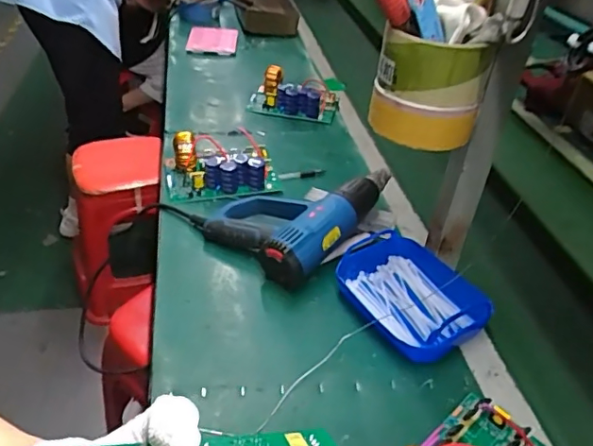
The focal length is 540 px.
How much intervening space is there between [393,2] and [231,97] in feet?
2.70

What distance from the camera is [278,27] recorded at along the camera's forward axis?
176.1cm

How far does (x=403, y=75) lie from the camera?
586 millimetres

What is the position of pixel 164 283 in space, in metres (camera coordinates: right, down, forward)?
(-0.190, 0.087, 0.774)

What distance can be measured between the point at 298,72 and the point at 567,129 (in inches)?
26.83

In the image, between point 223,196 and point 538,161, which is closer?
point 223,196

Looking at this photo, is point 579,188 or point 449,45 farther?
point 579,188

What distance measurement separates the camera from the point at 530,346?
0.80m

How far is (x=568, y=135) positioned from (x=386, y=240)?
714 millimetres

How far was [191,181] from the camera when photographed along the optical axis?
95.3 centimetres

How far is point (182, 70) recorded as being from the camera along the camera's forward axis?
4.886 feet

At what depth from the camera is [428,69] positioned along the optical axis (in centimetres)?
56.5

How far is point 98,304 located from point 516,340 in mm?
1263

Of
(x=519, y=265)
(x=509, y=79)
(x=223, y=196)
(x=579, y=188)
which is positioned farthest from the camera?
(x=579, y=188)

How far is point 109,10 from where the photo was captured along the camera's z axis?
5.388 ft

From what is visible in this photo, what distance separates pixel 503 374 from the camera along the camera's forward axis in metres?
0.68

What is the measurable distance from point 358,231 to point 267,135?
1.224 ft

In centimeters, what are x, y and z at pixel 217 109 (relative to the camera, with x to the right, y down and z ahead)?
(-18.2, -26.3, 123.7)

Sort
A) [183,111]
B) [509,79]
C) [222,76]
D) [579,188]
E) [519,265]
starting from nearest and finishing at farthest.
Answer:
1. [509,79]
2. [519,265]
3. [579,188]
4. [183,111]
5. [222,76]

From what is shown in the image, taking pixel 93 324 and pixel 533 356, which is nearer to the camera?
pixel 533 356

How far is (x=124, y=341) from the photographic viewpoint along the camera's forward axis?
3.512 ft

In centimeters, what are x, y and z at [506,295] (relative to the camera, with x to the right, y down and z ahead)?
(33.1, 11.4, 84.5)

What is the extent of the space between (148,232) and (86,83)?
581 mm
